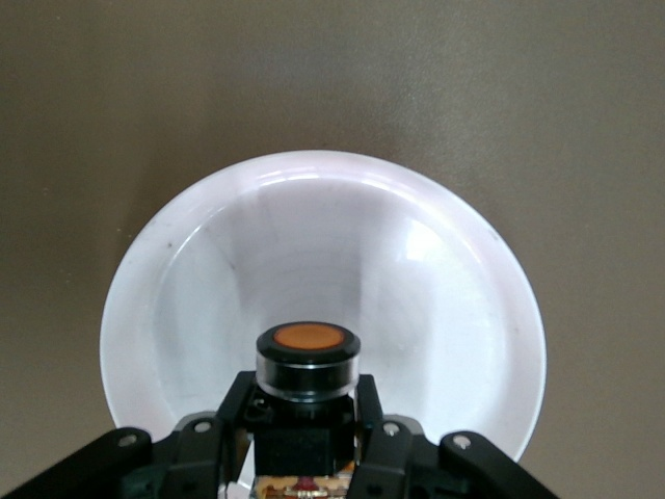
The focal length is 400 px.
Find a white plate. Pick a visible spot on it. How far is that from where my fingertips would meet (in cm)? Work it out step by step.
Where the fingertips would meet: pixel (308, 397), depth: about 16.4 cm
White plate: pixel (347, 239), depth: about 16.8 cm
Ahead = object depth - fingertip depth = 16.8 - 16.4 = 0.4 cm
Right of the fingertips: about 1.6 cm
Down from the fingertips: about -6.5 cm
Total distance = sqrt(ahead^2 + right^2 + down^2) = sqrt(0.4^2 + 1.6^2 + (-6.5)^2) = 6.7 cm
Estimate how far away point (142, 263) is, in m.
0.166
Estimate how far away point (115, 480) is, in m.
0.098
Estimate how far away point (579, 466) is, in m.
0.194
